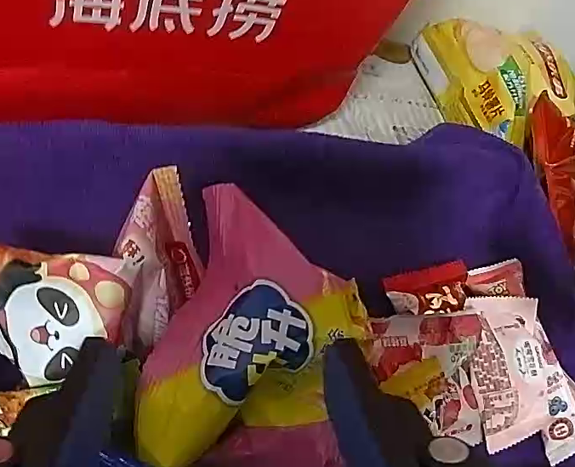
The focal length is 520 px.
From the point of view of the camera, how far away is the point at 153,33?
0.660 ft

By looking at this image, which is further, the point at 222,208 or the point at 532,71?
the point at 532,71

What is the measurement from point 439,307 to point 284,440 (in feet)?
0.402

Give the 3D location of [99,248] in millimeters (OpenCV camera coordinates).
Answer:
(-82, 7, 221)

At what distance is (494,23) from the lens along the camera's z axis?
0.434 meters

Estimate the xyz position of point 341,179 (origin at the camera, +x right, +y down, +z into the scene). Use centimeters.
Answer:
(2.8, -2.8, 26.8)

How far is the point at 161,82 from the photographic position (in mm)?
228

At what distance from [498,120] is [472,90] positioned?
3.1cm

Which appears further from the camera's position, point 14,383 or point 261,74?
point 261,74

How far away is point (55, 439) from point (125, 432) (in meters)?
0.086

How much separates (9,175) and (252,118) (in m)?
0.127

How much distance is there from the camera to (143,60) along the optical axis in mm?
215

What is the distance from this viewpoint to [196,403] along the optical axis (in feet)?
0.489

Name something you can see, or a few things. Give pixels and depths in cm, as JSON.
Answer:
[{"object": "panda packet", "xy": [51, 308], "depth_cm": 15.3}, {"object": "purple fabric bin", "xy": [76, 172], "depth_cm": 21.2}]

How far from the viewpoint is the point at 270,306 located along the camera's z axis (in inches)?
6.14

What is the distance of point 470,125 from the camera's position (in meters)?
0.346

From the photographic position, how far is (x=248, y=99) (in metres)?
0.255

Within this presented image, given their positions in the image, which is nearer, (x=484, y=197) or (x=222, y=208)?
(x=222, y=208)
